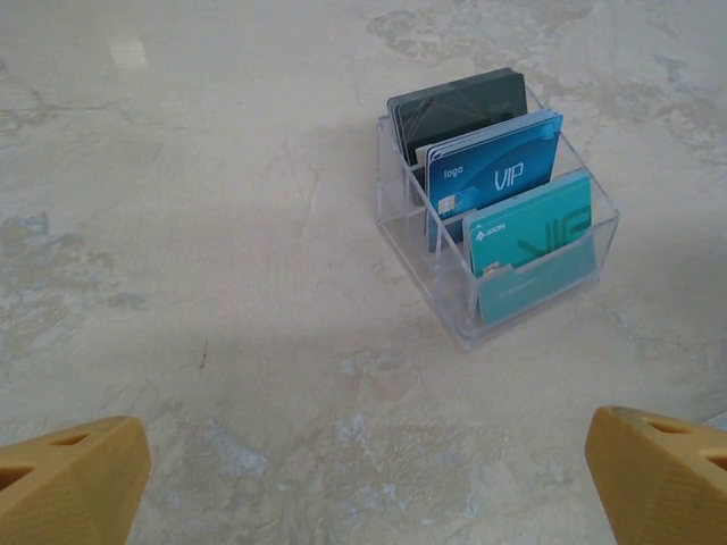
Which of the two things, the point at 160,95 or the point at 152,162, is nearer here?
the point at 152,162

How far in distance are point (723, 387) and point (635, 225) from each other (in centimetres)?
11.2

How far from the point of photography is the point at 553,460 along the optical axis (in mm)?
213

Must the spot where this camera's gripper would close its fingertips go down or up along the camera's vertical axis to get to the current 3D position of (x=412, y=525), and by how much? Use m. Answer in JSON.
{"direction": "down", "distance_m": 0.077}

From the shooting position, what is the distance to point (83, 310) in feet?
0.746

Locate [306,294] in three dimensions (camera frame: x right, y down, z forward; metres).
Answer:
(-0.029, 0.014, 0.246)

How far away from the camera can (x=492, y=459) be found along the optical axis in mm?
210

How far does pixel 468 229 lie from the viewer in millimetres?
217

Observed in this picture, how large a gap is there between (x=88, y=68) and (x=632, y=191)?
41.1 centimetres

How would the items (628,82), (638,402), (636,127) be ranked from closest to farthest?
(638,402), (636,127), (628,82)

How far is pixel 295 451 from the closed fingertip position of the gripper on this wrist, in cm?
12.3

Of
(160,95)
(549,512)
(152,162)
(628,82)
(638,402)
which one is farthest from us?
(628,82)

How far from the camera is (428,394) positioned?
8.79 inches

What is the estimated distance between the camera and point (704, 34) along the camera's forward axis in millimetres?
449

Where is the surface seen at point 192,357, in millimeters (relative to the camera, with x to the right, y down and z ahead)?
(-83, 44, 221)

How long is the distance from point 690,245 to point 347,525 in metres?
0.282

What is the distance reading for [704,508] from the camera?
0.205 ft

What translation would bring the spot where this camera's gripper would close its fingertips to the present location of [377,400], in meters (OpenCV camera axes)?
(0.008, 0.030, 0.125)

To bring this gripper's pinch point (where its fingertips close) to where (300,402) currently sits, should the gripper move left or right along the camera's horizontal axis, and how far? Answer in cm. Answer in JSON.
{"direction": "left", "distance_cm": 2.9}

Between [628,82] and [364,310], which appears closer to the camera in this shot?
[364,310]

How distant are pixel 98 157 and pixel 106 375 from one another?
150 millimetres

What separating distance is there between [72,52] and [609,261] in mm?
416

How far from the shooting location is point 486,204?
0.816 ft

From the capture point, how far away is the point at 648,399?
0.234 metres

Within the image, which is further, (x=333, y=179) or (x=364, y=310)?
(x=333, y=179)

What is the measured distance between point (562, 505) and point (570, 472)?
0.052ft

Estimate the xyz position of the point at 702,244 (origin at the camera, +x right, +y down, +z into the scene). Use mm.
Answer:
(233, -17, 297)
